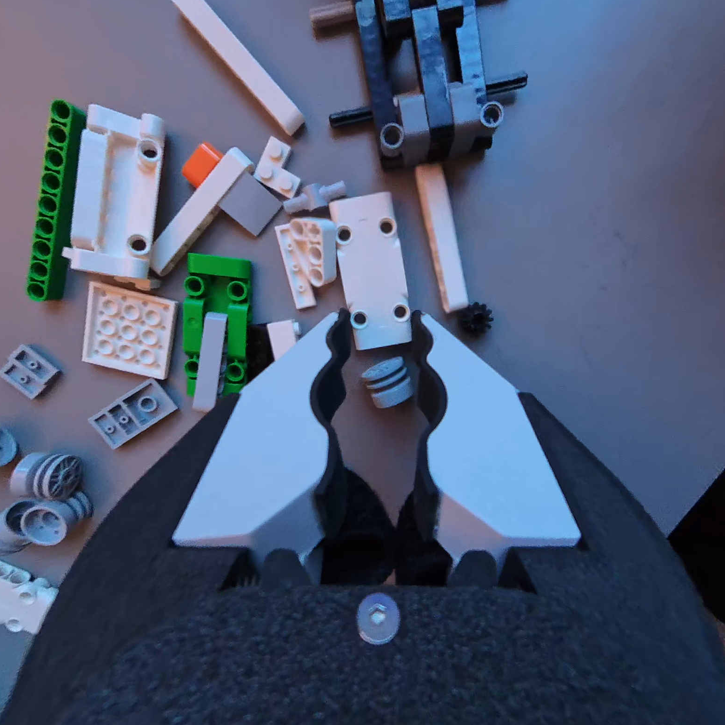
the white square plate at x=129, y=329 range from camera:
6.1 inches
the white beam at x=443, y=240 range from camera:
5.4 inches
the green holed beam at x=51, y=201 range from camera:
5.6 inches
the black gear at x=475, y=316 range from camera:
5.7 inches
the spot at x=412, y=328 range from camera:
5.6 inches
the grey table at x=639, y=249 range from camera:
5.6 inches
